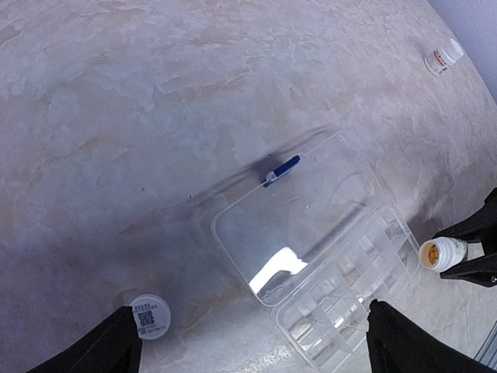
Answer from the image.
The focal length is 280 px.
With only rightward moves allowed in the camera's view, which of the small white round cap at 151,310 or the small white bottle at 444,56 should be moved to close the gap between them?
the small white round cap
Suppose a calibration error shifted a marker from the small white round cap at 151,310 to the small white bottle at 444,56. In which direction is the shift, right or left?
right
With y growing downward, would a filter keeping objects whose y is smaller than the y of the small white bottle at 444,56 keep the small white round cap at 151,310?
no
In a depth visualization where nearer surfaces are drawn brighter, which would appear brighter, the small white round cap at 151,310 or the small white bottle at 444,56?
the small white round cap
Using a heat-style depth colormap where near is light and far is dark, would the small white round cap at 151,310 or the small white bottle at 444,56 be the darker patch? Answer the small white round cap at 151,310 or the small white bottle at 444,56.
the small white bottle
